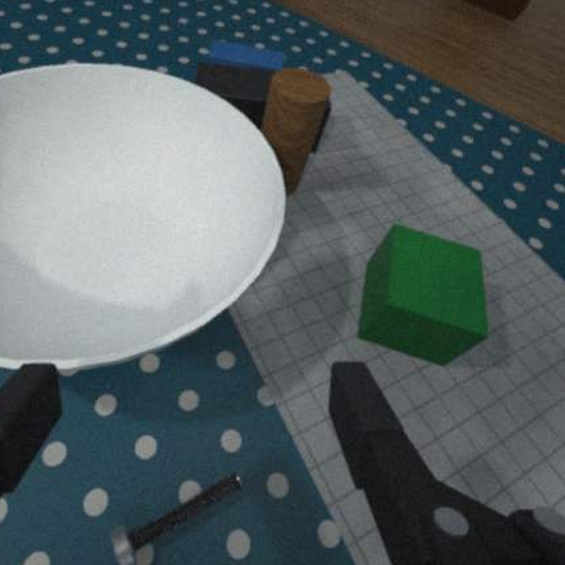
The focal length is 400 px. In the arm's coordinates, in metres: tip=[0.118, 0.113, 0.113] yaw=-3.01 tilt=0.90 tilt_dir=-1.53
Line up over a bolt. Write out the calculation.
Bolt: pixel (154, 529)
Where the gripper would land, going straight down: (187, 453)
Offset right in the picture ≈ -0.012 m
Offset up in the picture ≈ -0.030 m
Picture right, in the arm's axes = (cos(yaw), sin(yaw)) = (cos(-3.01), sin(-3.01)) = (-0.991, -0.131)
Picture up, in the arm's axes = (-sin(yaw), cos(yaw)) = (0.131, -0.991)
Move = offset right · picture right + offset up · picture up = -0.012 · (-0.991, -0.131) + (-0.030) · (0.131, -0.991) = (0.008, 0.031) m
Target = tip + move = (0.118, 0.113) + (0.008, 0.031) = (0.126, 0.144) m
Length of the move = √(0.008² + 0.031²) = 0.032 m
Already lined up (within 0.02 m)? 0.032 ≥ 0.02, so no
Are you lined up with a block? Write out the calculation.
Block: pixel (423, 296)
Where the gripper would land, going straight down: (187, 453)
Offset right in the picture ≈ 0.114 m
Offset up in the picture ≈ 0.068 m
Picture right, in the arm's axes = (cos(yaw), sin(yaw)) = (cos(-3.01), sin(-3.01)) = (-0.991, -0.131)
Picture up, in the arm's axes = (-sin(yaw), cos(yaw)) = (0.131, -0.991)
Move = offset right · picture right + offset up · picture up = 0.114 · (-0.991, -0.131) + 0.068 · (0.131, -0.991) = (-0.104, -0.082) m
Target = tip + move = (0.118, 0.113) + (-0.104, -0.082) = (0.014, 0.031) m
Length of the move = √((-0.104)² + (-0.082)²) = 0.132 m
Lined up (within 0.02 m)? 0.132 ≥ 0.02, so no
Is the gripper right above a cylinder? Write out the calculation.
Cylinder: pixel (293, 120)
Where the gripper would land, going straight down: (187, 453)
Offset right in the picture ≈ 0.050 m
Offset up in the picture ≈ 0.172 m
Picture right, in the arm's axes = (cos(yaw), sin(yaw)) = (cos(-3.01), sin(-3.01)) = (-0.991, -0.131)
Picture up, in the arm's axes = (-sin(yaw), cos(yaw)) = (0.131, -0.991)
Move = offset right · picture right + offset up · picture up = 0.050 · (-0.991, -0.131) + 0.172 · (0.131, -0.991) = (-0.027, -0.177) m
Target = tip + move = (0.118, 0.113) + (-0.027, -0.177) = (0.091, -0.064) m
Length of the move = √((-0.027)² + (-0.177)²) = 0.179 m
Lined up (within 0.02 m)? 0.179 ≥ 0.02, so no
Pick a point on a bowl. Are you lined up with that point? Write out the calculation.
Bowl: pixel (62, 216)
Where the gripper would land, going straight down: (187, 453)
Offset right in the picture ≈ -0.088 m
Offset up in the picture ≈ 0.134 m
Picture right, in the arm's axes = (cos(yaw), sin(yaw)) = (cos(-3.01), sin(-3.01)) = (-0.991, -0.131)
Picture up, in the arm's axes = (-sin(yaw), cos(yaw)) = (0.131, -0.991)
Move = offset right · picture right + offset up · picture up = -0.088 · (-0.991, -0.131) + 0.134 · (0.131, -0.991) = (0.105, -0.121) m
Target = tip + move = (0.118, 0.113) + (0.105, -0.121) = (0.223, -0.008) m
Length of the move = √(0.105² + (-0.121)²) = 0.160 m
Lined up (within 0.02 m)? 0.160 ≥ 0.02, so no
